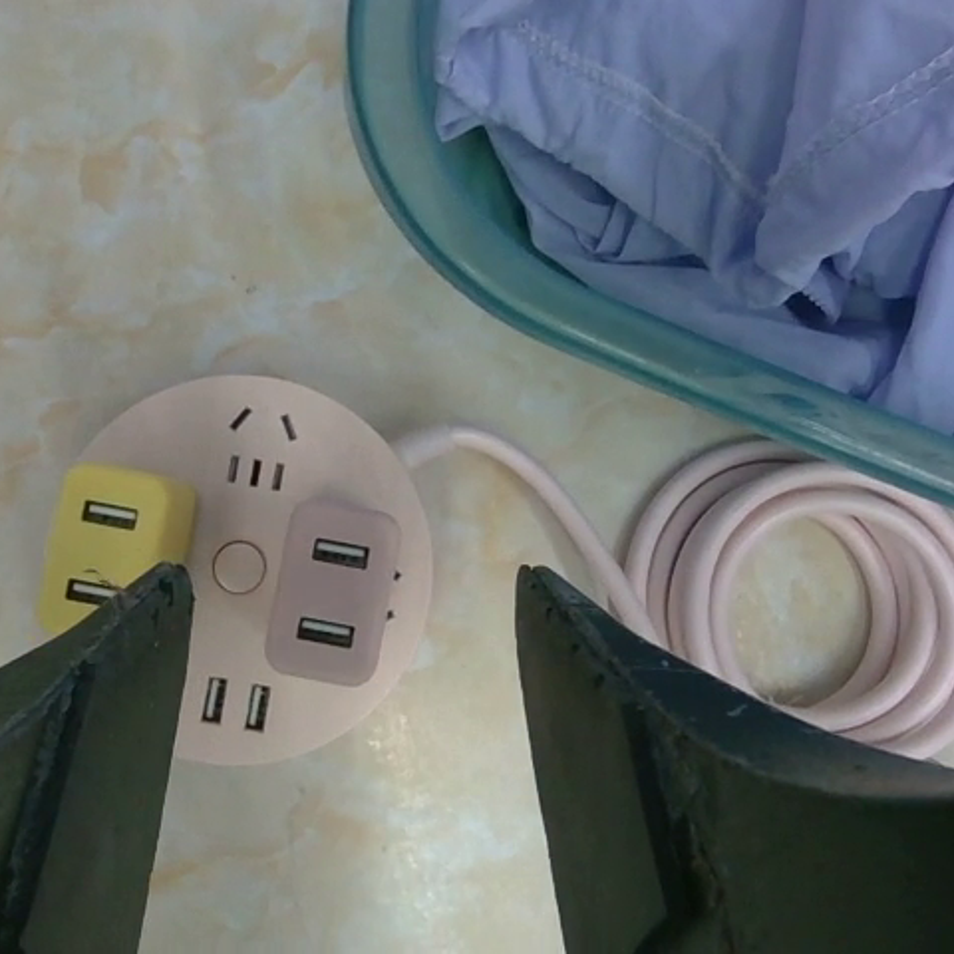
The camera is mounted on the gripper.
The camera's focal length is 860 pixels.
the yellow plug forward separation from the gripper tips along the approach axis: 3.7 centimetres
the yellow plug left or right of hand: Left
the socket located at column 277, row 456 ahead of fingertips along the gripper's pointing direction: 7.7 centimetres
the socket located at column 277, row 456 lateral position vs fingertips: 2.1 centimetres left
